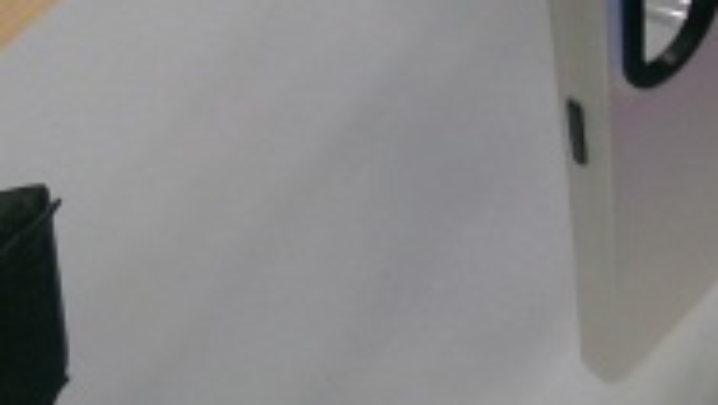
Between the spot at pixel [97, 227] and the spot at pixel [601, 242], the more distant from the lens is the spot at pixel [97, 227].
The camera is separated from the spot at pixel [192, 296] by 31.9 cm.
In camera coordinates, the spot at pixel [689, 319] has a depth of 28.1 cm.
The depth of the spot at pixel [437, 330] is 29.3 cm.
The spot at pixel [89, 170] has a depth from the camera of 36.9 cm.
